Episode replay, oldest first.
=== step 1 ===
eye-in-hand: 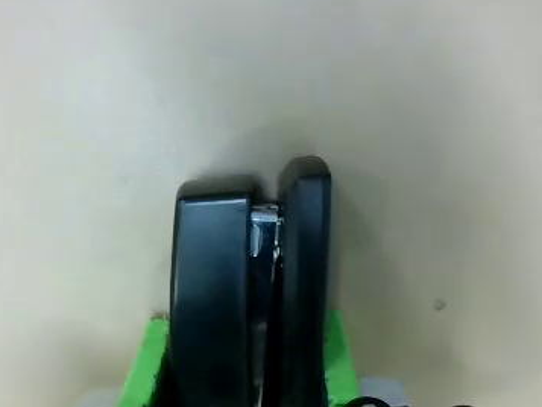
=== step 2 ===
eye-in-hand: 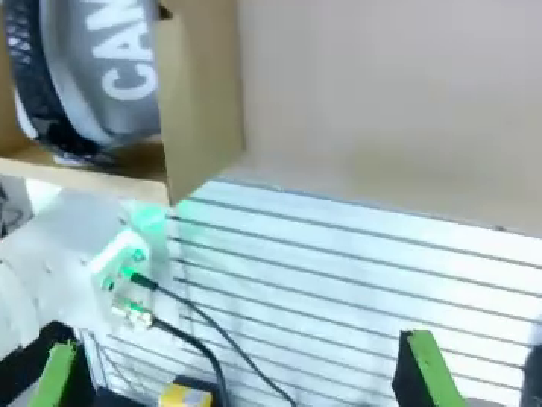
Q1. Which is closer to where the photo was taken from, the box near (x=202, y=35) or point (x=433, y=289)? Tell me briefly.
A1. The box near (x=202, y=35) is the nearer one.

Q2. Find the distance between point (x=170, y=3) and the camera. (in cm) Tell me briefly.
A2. 26.7 centimeters from the camera.

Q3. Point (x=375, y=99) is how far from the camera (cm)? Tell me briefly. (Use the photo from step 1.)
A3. Somewhere near 14.2 centimeters.

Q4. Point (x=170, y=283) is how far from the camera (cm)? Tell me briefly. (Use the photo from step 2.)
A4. Maybe 67.6 centimeters.

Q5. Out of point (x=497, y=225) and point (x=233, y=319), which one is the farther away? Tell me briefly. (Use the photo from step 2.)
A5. It's point (x=233, y=319).

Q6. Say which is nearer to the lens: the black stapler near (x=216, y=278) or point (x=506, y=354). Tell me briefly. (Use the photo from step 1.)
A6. The black stapler near (x=216, y=278) is in front.

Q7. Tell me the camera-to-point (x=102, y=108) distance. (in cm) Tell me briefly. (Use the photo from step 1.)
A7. Depth: 13.7 centimeters.

